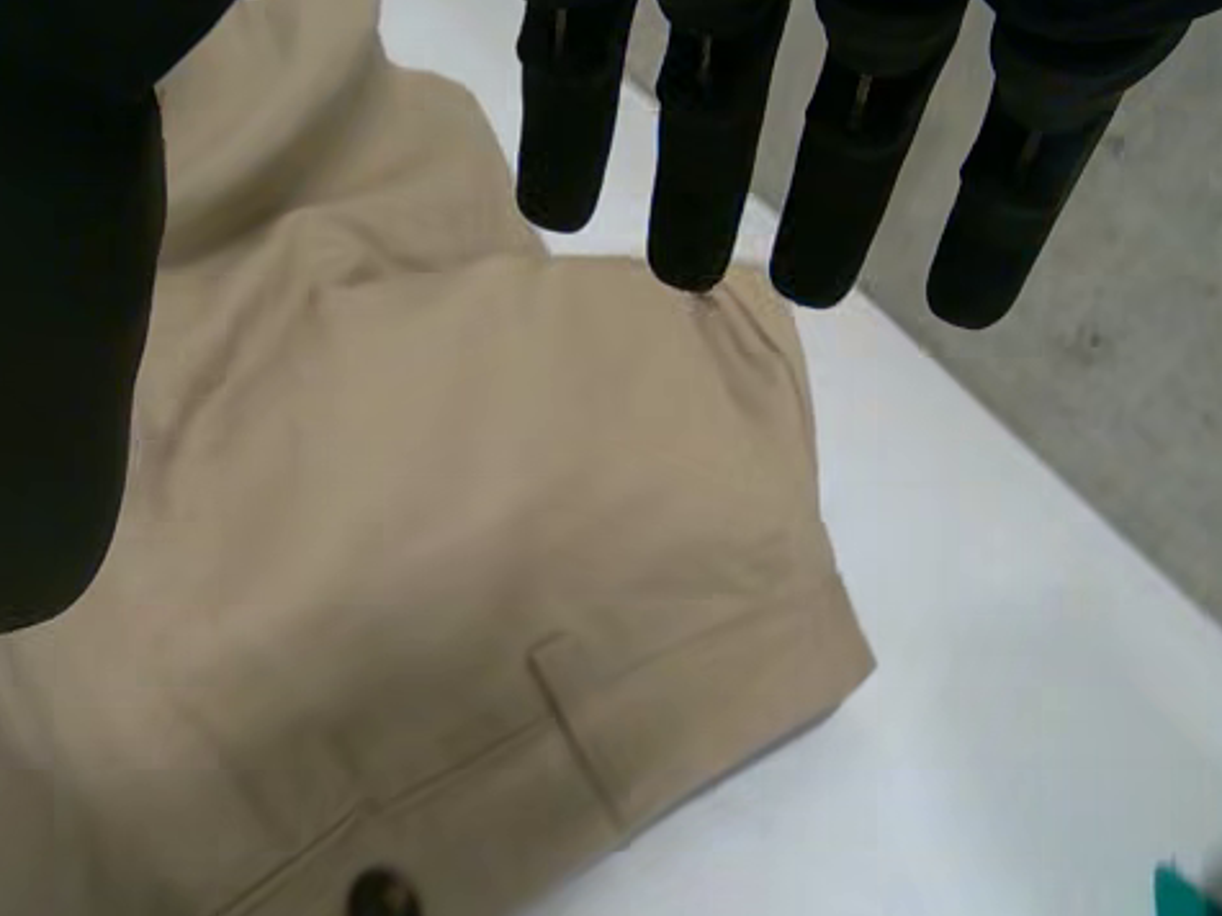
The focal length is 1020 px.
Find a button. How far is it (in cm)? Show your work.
Position in the image: (384, 912)
Edge pixels: (348, 912), (420, 912)
Apparent span = 420 - 348 = 72 px
Physical span ≈ 1.8 cm
Depth = focal length * physical span / apparent span = 1020 * 1.8 / 72 = 25.5 cm
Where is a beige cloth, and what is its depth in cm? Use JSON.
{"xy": [464, 582], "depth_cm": 31.9}
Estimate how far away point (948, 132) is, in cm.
66.7
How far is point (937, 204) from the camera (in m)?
0.685
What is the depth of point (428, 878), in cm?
25.5
